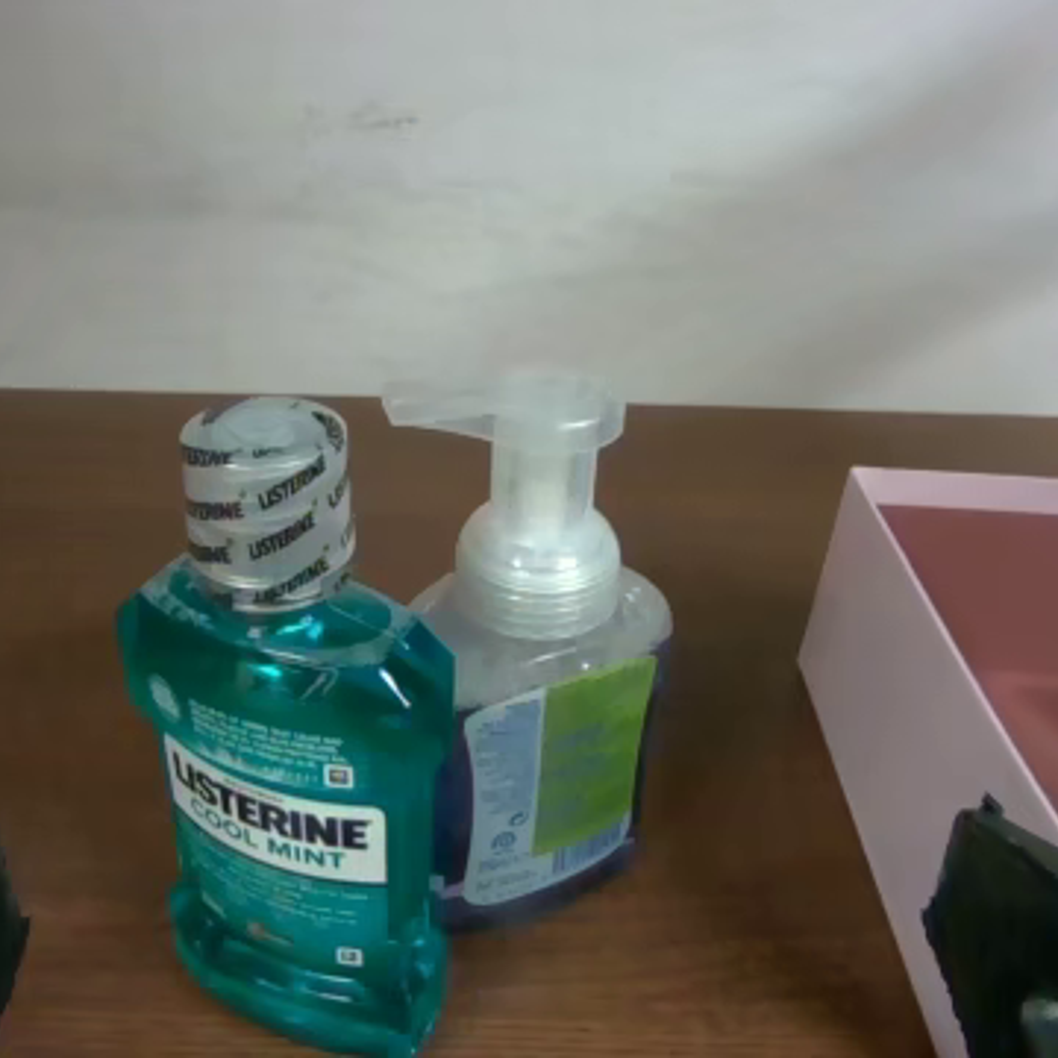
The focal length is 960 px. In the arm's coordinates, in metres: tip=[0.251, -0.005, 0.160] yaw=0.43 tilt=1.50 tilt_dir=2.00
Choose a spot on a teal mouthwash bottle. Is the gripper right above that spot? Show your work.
Teal mouthwash bottle: at (289, 674)
Where the gripper would land: below the picture
Offset right in the picture ≈ -0.035 m
Offset up in the picture ≈ 0.081 m
Picture right, in the arm's axes = (cos(yaw), sin(yaw)) = (cos(0.43), sin(0.43)) = (0.909, 0.417)
Picture up, in the arm's axes = (-sin(yaw), cos(yaw)) = (-0.417, 0.909)
Move = offset right × picture right + offset up × picture up = -0.035 × (0.909, 0.417) + 0.081 × (-0.417, 0.909) = (-0.066, 0.059) m
Target = tip + move = (0.251, -0.005) + (-0.066, 0.059) = (0.185, 0.054) m
Length of the move = √((-0.066)² + 0.059²) = 0.089 m
Lined up (within 0.02 m)? 0.089 ≥ 0.02, so no
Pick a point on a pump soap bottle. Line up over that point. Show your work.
Pump soap bottle: at (551, 618)
Where the gripper would land: below the picture
Offset right in the picture ≈ 0.019 m
Offset up in the picture ≈ 0.123 m
Picture right, in the arm's axes = (cos(yaw), sin(yaw)) = (cos(0.43), sin(0.43)) = (0.909, 0.417)
Picture up, in the arm's axes = (-sin(yaw), cos(yaw)) = (-0.417, 0.909)
Move = offset right × picture right + offset up × picture up = 0.019 × (0.909, 0.417) + 0.123 × (-0.417, 0.909) = (-0.034, 0.120) m
Target = tip + move = (0.251, -0.005) + (-0.034, 0.120) = (0.217, 0.115) m
Length of the move = √((-0.034)² + 0.120²) = 0.125 m
Lined up before moving (within 0.02 m)? 0.125 ≥ 0.02, so no
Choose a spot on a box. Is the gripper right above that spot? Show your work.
Box: at (1006, 583)
Where the gripper would land: below the picture
Offset right in the picture ≈ 0.208 m
Offset up in the picture ≈ 0.242 m
Picture right, in the arm's axes = (cos(yaw), sin(yaw)) = (cos(0.43), sin(0.43)) = (0.909, 0.417)
Picture up, in the arm's axes = (-sin(yaw), cos(yaw)) = (-0.417, 0.909)
Move = offset right × picture right + offset up × picture up = 0.208 × (0.909, 0.417) + 0.242 × (-0.417, 0.909) = (0.088, 0.307) m
Target = tip + move = (0.251, -0.005) + (0.088, 0.307) = (0.339, 0.302) m
Length of the move = √(0.088² + 0.307²) = 0.319 m
Lined up (within 0.02 m)? 0.319 ≥ 0.02, so no
